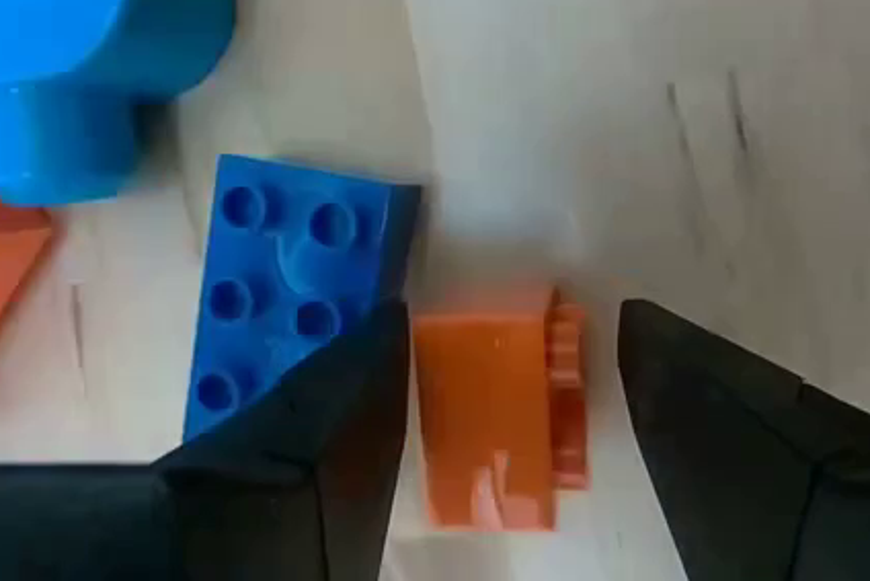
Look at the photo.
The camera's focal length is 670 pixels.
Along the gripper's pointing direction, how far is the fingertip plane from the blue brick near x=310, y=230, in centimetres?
Looks like 0.6cm.
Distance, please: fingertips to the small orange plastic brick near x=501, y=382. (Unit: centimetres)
1.4cm in a straight line.
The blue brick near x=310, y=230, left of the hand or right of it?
Left, that's it.
